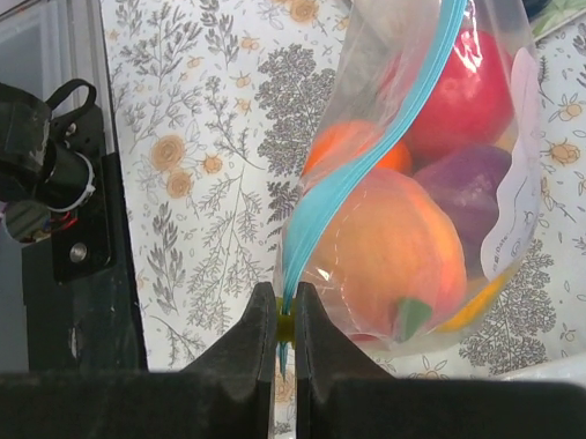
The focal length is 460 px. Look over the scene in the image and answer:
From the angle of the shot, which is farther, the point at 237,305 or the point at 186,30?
the point at 186,30

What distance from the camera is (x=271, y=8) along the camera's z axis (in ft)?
1.60

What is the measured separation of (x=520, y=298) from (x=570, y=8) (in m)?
0.25

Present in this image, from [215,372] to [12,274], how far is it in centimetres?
49.7

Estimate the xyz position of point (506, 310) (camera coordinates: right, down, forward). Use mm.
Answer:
(157, 67, 329)

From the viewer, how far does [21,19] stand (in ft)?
2.01

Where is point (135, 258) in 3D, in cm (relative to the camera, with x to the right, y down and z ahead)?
(-15.1, 3.7, 43.5)

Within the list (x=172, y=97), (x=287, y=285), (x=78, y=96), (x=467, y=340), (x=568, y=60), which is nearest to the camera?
(x=287, y=285)

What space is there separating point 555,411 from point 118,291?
44.7 centimetres

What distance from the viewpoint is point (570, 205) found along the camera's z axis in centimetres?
33.9

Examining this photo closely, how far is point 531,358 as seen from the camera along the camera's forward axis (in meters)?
0.32

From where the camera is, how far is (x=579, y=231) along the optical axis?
0.33 meters

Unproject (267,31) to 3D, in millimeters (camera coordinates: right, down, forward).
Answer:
(-27, -195, 478)

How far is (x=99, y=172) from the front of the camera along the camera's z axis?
477 millimetres

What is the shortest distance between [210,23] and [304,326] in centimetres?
47.9

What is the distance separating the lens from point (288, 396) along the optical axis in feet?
0.34

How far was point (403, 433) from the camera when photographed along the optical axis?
1.22 inches

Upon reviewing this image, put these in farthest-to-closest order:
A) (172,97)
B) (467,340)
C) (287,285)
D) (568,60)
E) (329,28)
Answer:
1. (172,97)
2. (329,28)
3. (568,60)
4. (467,340)
5. (287,285)

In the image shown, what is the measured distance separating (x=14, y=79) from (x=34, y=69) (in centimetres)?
3.1

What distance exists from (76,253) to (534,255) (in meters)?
0.41

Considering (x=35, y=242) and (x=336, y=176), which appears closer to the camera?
(x=336, y=176)

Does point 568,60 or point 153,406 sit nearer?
point 153,406

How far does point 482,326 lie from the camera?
0.33m
